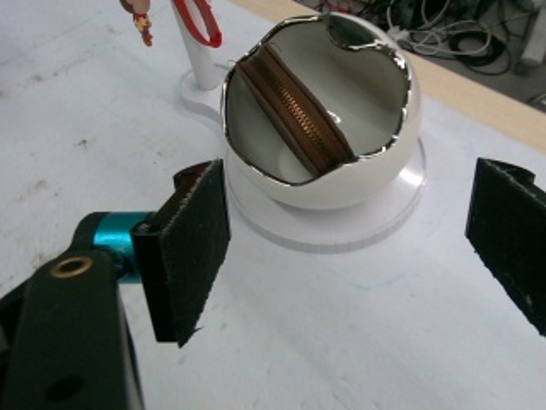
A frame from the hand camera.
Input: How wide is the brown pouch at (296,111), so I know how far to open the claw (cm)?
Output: 2.7 cm
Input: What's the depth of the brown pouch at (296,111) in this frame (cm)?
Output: 20.7 cm
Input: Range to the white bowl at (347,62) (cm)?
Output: 24.4 cm
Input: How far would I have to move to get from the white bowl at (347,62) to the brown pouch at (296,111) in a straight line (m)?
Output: 0.064 m
